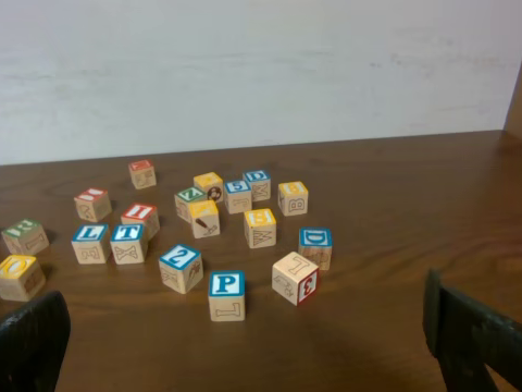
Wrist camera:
If the robot picked up the yellow-faced cube @ (x=260, y=219), would it need to carry it left or right to reach the pale wooden cube @ (x=19, y=278)?

Left.

In this photo, which way must the pale wooden cube @ (x=19, y=278) travel vertically to reach the yellow-faced cube @ (x=260, y=219): up or down?

Up.

